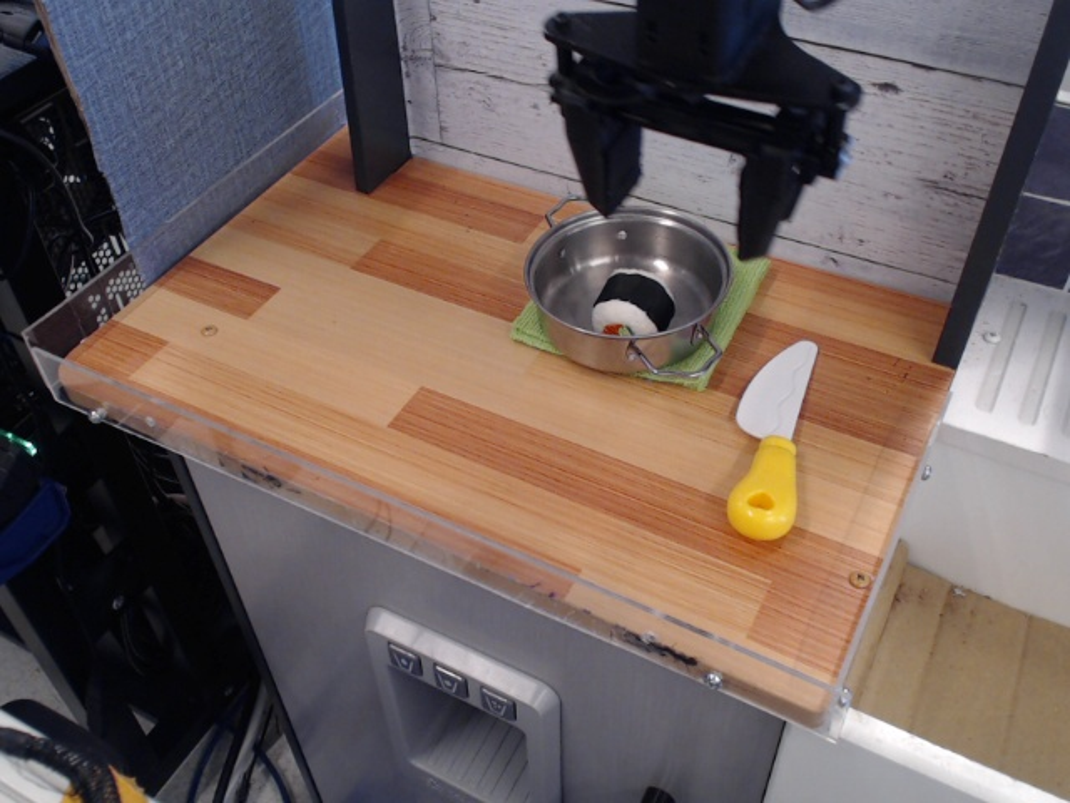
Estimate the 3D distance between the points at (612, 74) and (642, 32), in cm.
3.9
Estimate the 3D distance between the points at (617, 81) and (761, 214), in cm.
6.5
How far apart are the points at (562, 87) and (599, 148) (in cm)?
2.3
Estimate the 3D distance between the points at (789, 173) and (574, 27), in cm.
8.4
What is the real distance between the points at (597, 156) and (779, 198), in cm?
6.5
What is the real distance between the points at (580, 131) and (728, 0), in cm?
7.1
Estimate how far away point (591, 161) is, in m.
0.345
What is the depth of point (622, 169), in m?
0.361
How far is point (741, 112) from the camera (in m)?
0.317
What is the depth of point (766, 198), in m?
0.314
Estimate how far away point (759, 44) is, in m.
0.307
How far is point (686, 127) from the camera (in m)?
0.323
